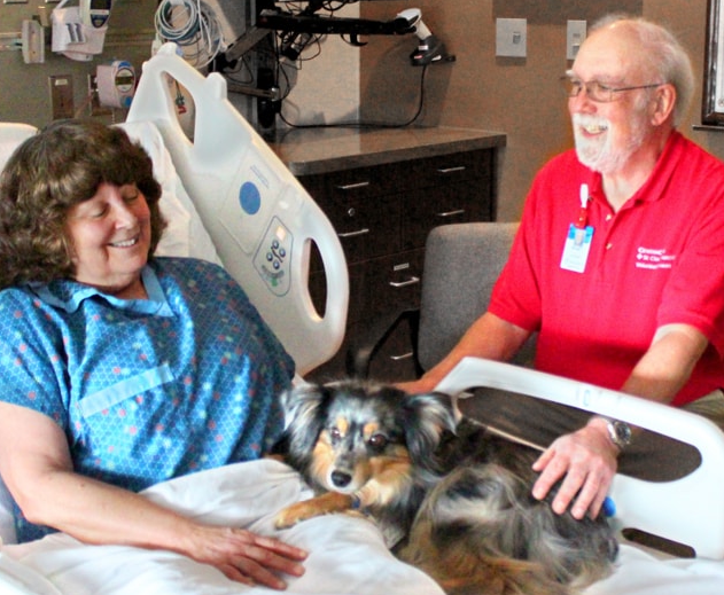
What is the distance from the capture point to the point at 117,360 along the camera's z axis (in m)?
1.83

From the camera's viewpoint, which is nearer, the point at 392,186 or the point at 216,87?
the point at 216,87

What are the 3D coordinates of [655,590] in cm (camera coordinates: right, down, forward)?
(42, 42, 157)

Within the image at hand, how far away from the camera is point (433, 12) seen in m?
4.19

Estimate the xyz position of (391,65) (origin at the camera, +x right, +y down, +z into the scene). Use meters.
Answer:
(0.12, -0.91, 4.36)

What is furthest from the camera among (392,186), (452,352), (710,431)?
(392,186)

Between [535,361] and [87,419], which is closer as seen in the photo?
[87,419]

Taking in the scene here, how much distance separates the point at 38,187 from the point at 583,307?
111 cm

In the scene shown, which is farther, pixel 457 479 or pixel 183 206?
pixel 183 206

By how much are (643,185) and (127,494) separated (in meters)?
1.17

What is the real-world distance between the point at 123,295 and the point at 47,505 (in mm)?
414

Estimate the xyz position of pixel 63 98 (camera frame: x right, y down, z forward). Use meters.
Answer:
(-0.95, -0.64, 3.53)

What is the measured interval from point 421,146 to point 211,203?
1.39 metres

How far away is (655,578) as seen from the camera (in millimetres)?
1605

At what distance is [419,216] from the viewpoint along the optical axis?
3.89 m

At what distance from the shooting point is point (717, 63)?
343cm

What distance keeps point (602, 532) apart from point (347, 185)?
208 cm

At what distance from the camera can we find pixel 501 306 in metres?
2.43

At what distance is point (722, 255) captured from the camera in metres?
2.09

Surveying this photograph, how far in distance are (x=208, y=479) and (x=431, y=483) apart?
0.37 metres

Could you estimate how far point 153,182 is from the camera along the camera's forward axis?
2.03 meters

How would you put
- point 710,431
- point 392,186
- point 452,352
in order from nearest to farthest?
1. point 710,431
2. point 452,352
3. point 392,186

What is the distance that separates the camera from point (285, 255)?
7.98ft
